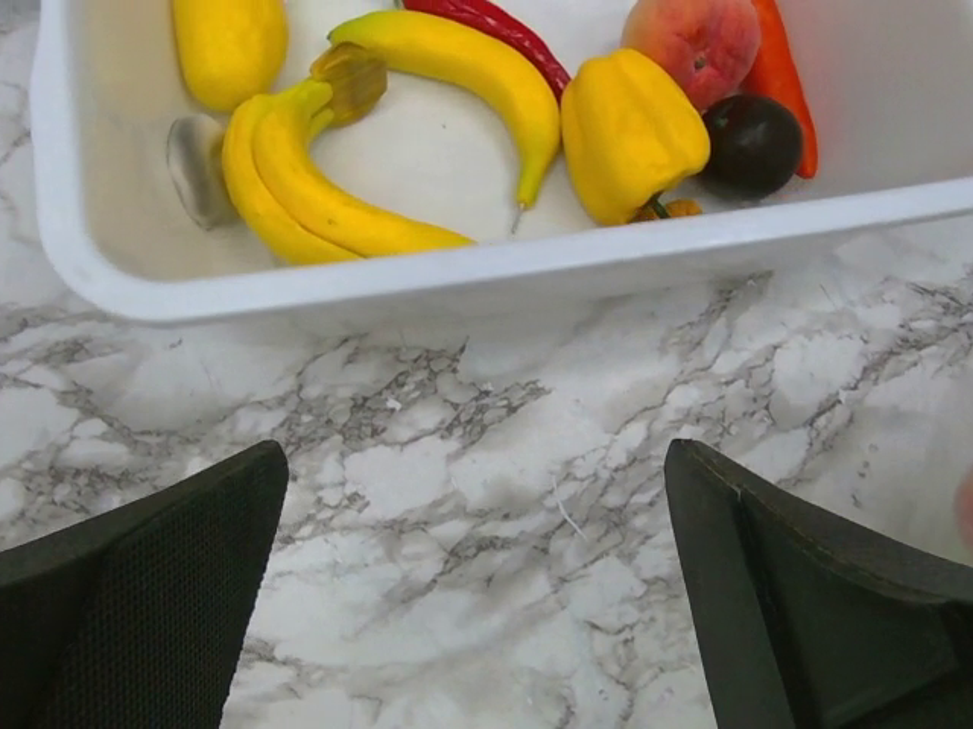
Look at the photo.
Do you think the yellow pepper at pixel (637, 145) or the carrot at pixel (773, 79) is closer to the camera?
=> yellow pepper
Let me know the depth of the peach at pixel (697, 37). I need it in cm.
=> 37.8
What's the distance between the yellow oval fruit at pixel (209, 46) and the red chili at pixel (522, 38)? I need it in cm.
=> 17.9
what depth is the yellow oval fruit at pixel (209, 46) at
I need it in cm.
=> 35.9
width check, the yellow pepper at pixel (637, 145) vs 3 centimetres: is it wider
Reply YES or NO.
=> YES
